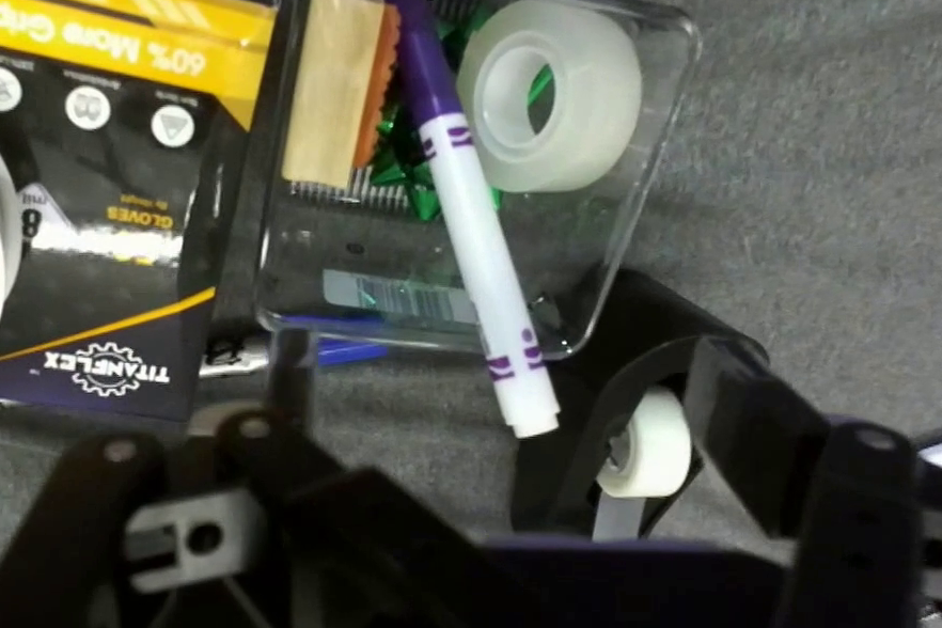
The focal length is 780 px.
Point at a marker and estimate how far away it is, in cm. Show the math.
Position in the image: (482, 236)
Edge pixels: (442, 214), (492, 198)
Span in pixels = √((492 - 442)² + (214 - 198)²) = 52 px
True span ≈ 1.5 cm
Depth = focal length × true span / span in pixels = 780 × 1.5 / 52 = 22.5 cm
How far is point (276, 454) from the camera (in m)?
0.112
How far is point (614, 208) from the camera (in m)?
0.222
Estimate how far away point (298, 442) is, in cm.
11.6
